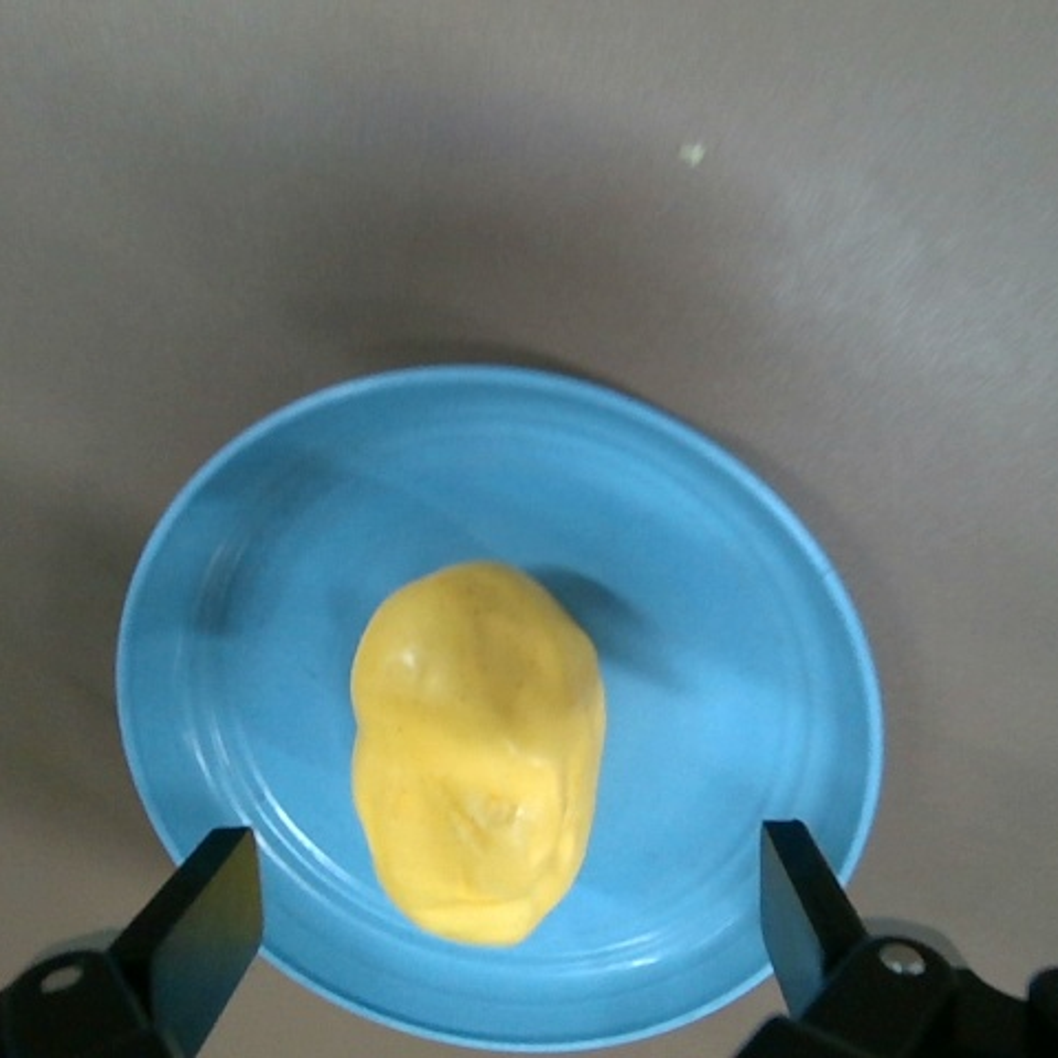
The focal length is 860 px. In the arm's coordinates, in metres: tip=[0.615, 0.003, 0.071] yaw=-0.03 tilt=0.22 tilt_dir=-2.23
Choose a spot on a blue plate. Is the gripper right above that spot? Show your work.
Blue plate: pixel (397, 474)
Where the gripper would land: (526, 789)
Offset right in the image ≈ -0.039 m
Offset up in the image ≈ 0.057 m
Image right, in the arm's axes = (cos(yaw), sin(yaw)) = (cos(-0.03), sin(-0.03)) = (1.000, -0.030)
Image up, in the arm's axes = (-sin(yaw), cos(yaw)) = (0.030, 1.000)
Move = offset right × image right + offset up × image up = -0.039 × (1.000, -0.030) + 0.057 × (0.030, 1.000) = (-0.037, 0.058) m
New position = tip + move = (0.615, 0.003) + (-0.037, 0.058) = (0.578, 0.061) m
Distance to move = √((-0.037)² + 0.058²) = 0.069 m
Lined up (within 0.02 m)? 0.069 ≥ 0.02, so no
